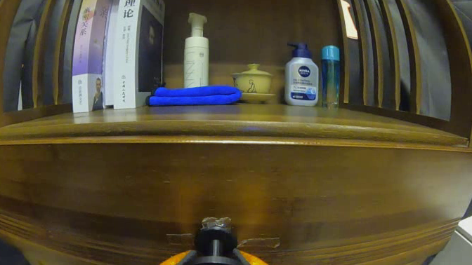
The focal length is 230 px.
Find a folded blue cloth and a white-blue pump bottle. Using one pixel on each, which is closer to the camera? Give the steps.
Folded blue cloth: pixel (195, 95), depth ~ 33.0 cm
White-blue pump bottle: pixel (302, 78), depth ~ 37.4 cm
Comparison: 33.0 < 37.4
Closer to the camera: folded blue cloth
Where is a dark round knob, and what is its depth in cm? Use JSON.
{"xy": [215, 243], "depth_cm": 14.5}
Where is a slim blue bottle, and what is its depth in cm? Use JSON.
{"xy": [330, 73], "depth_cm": 36.9}
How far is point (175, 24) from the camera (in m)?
0.419
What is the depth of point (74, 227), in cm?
17.0
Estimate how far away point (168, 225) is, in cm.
16.5
